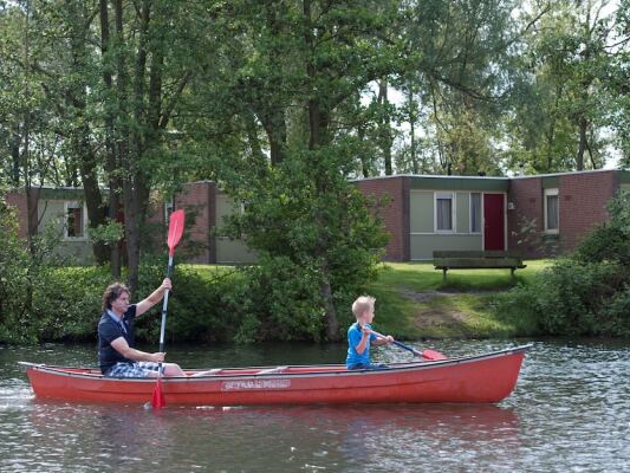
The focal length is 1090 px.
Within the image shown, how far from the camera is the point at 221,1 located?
26.4m

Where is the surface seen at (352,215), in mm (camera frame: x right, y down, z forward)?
(915, -500, 26303)

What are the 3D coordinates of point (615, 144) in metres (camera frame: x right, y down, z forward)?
(7.80, -2.38, 28.17)

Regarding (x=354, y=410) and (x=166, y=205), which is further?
(x=166, y=205)

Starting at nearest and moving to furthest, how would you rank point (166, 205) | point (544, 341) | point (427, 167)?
1. point (544, 341)
2. point (166, 205)
3. point (427, 167)

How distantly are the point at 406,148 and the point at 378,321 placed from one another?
35.9 m

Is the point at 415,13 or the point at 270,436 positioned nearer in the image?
the point at 270,436

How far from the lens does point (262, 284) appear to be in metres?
26.0

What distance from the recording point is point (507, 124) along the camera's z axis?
32025 millimetres

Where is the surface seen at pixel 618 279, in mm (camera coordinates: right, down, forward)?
(7692, 1092, 27453)

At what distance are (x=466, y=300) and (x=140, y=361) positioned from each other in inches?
500

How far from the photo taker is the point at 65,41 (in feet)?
93.9

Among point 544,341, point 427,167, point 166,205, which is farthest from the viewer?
point 427,167

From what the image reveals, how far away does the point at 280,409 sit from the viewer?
1577cm

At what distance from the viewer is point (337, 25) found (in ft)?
86.1

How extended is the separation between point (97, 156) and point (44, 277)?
342 cm

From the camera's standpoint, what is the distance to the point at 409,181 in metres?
38.6

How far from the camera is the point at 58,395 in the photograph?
16.9m

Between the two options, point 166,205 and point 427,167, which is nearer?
point 166,205

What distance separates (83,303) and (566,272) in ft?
38.7

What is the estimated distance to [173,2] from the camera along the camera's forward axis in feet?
83.6

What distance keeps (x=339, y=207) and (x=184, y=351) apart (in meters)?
5.11

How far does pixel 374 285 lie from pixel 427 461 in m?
16.3
